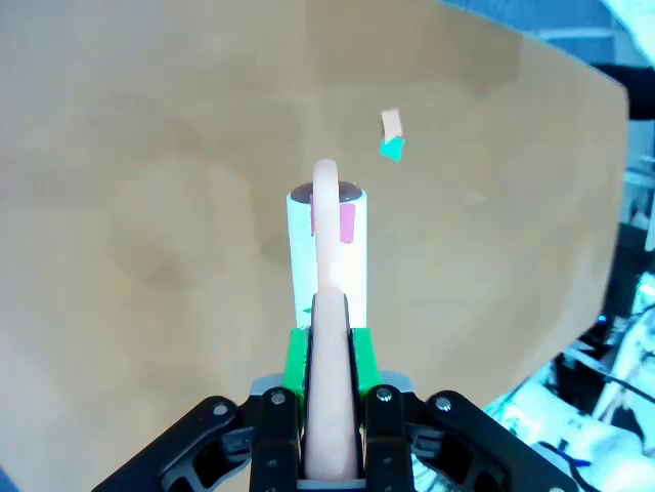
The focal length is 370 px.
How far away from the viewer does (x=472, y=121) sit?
37.3cm

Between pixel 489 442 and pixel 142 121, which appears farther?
pixel 142 121

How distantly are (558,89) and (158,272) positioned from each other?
57.3cm

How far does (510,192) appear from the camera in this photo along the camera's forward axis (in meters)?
0.437

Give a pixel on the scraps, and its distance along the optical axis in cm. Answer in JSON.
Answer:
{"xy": [392, 138], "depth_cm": 32.9}

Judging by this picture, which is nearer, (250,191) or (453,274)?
(250,191)

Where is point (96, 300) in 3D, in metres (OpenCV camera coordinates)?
(-0.174, 0.037, 0.242)

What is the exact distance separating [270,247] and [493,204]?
285 millimetres

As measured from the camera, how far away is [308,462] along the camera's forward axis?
3.63 inches

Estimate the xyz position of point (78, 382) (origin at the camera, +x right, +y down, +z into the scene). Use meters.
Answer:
(-0.206, 0.109, 0.246)

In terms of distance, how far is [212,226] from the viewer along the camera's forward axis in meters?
0.273

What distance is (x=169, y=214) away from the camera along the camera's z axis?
255 millimetres

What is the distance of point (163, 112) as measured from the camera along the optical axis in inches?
9.15

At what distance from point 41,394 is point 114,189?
0.187m

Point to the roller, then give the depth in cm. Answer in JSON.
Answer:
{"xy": [329, 247], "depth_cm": 15.7}

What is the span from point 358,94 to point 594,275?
2.341 ft

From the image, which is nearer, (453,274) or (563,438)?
(453,274)

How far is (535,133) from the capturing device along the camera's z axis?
438 mm

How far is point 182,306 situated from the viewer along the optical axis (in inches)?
10.95
